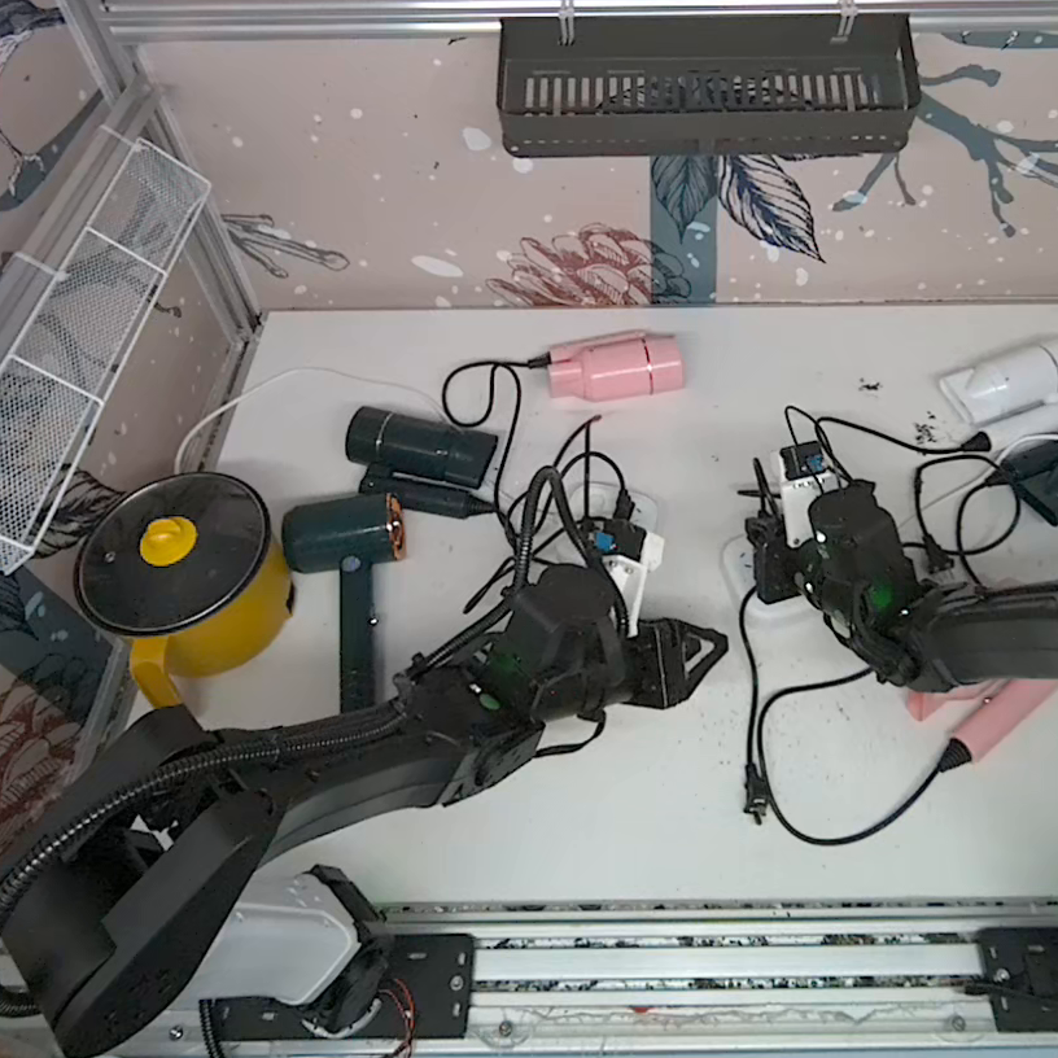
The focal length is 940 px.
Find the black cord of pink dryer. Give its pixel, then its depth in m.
(536, 362), 1.154 m
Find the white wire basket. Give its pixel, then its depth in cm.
(87, 304), 93.0 cm
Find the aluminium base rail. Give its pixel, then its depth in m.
(446, 1019), 0.731 m
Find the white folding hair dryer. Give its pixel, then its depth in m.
(1037, 389), 1.092 m
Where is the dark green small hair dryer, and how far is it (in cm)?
(436, 470), 102.3 cm
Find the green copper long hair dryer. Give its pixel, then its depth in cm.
(345, 537), 94.9 cm
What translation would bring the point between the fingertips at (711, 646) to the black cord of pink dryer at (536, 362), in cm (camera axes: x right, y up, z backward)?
-19.1, 25.9, -32.5
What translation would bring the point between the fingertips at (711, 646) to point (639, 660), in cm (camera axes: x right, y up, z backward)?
-6.2, 1.2, 8.4
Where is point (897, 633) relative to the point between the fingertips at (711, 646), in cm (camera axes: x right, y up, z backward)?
13.3, 4.2, 11.7
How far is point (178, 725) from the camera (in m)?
0.472
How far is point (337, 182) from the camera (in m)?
1.123
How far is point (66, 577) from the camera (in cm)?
86.1
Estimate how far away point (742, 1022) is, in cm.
73.5
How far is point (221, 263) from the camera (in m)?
1.211
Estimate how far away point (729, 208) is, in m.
1.173
